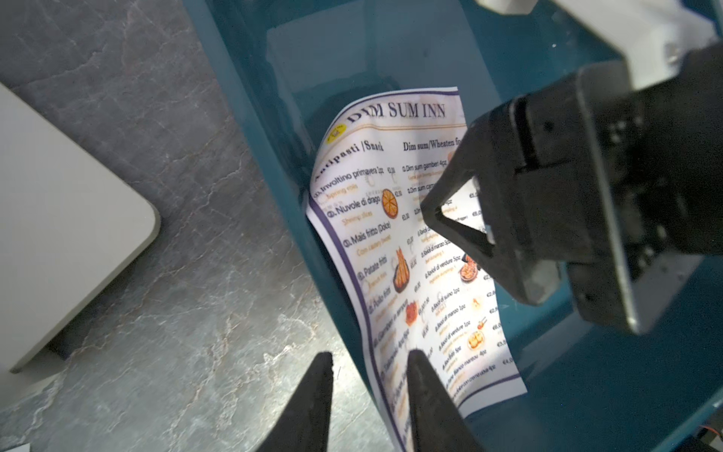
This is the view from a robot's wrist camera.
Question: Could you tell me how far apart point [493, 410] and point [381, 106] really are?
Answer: ~20 cm.

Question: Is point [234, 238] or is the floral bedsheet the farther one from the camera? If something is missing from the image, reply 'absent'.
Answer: absent

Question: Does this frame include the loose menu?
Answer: Yep.

